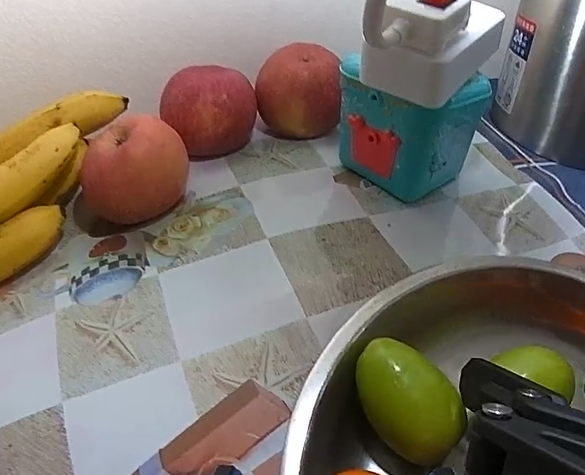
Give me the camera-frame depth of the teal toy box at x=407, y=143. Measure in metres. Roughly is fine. 0.25 m
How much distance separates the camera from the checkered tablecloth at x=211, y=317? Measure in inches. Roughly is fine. 9 in
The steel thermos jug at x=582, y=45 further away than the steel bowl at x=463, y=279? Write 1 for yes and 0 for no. 1
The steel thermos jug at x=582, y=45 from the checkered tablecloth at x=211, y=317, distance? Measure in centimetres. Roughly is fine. 36 cm
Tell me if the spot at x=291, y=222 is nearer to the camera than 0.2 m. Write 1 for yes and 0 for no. 0
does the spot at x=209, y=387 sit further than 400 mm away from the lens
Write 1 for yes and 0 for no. 0
